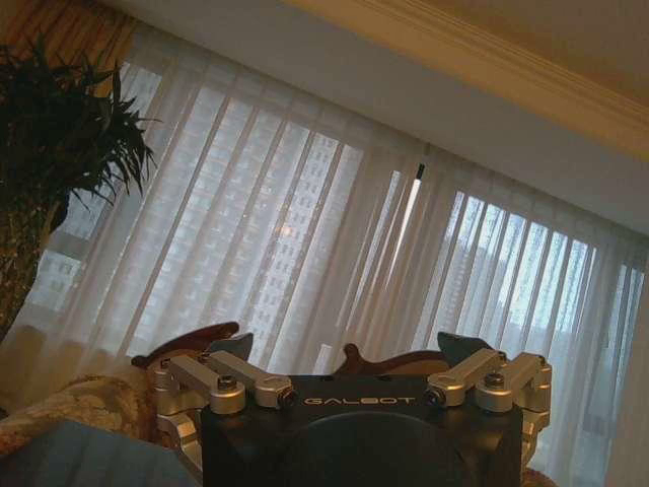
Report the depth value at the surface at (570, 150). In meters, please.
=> 1.938 m.
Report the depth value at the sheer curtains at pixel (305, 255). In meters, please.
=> 2.406 m.
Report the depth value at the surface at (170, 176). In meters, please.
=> 2.314 m.
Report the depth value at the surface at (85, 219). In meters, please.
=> 2.224 m.
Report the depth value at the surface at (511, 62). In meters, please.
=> 1.729 m.
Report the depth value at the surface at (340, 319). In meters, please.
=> 2.404 m.
